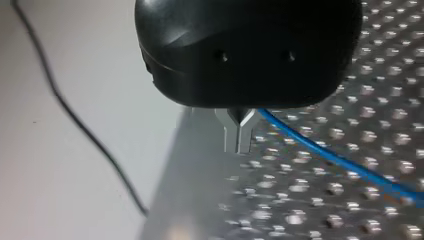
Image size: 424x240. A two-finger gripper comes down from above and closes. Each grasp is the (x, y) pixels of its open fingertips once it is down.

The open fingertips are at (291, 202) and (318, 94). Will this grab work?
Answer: No

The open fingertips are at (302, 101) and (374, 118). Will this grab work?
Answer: No

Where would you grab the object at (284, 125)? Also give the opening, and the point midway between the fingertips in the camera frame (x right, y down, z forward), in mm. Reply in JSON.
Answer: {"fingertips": [[242, 141], [376, 146]], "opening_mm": 84, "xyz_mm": [59, 9, 199]}

